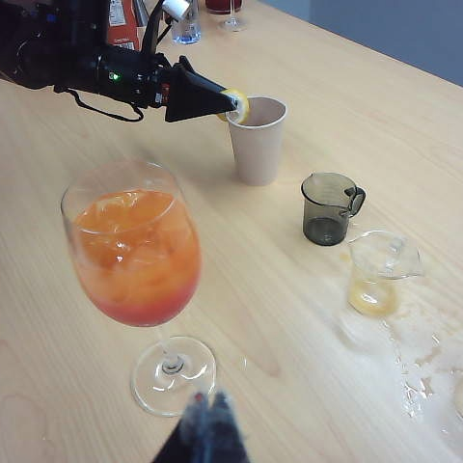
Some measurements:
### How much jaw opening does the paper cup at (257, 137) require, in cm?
That'd be about 6.1 centimeters.

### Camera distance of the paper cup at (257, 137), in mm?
It's roughly 507 millimeters from the lens.

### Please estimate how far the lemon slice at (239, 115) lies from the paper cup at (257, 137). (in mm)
Somewhere around 54 millimeters.

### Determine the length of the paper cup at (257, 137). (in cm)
10.9 centimeters end to end.

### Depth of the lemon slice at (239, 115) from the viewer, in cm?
Its depth is about 54.3 centimeters.

